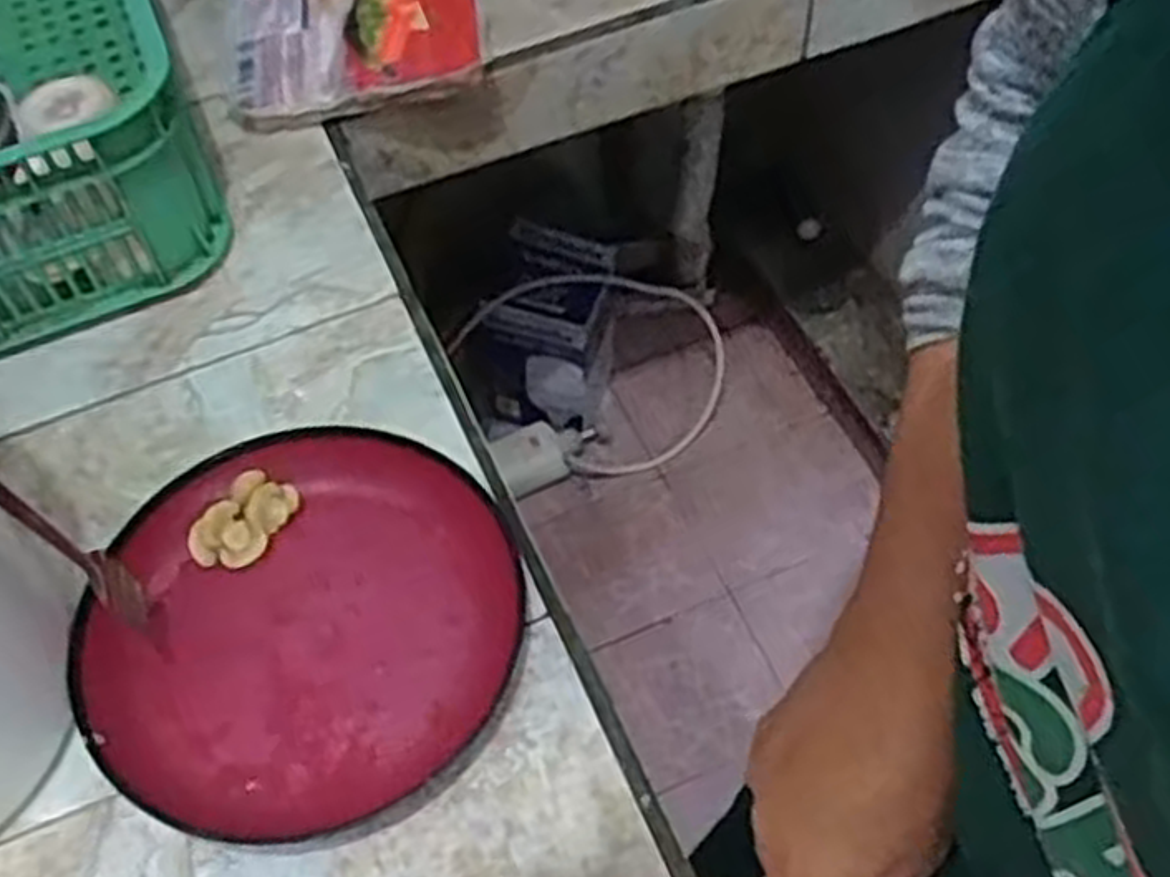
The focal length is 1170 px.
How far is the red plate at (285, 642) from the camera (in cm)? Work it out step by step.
Edge pixels: (69, 636), (523, 636)
Actual span ≈ 23.4 cm
Span in pixels = 523 − 69 = 454 px
Distance from the camera = focal length × actual span / span in pixels = 1170 × 23.4 / 454 = 60.3 cm
